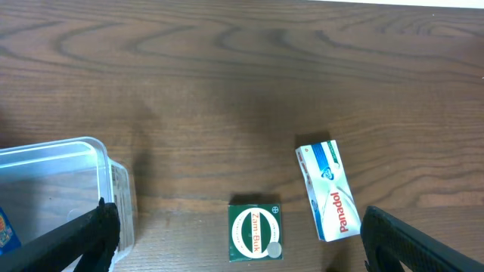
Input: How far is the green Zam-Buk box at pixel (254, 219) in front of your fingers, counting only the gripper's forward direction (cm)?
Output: About 15.1 cm
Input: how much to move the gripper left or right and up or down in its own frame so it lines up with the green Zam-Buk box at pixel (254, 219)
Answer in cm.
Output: Right by 1.6 cm and down by 14.0 cm
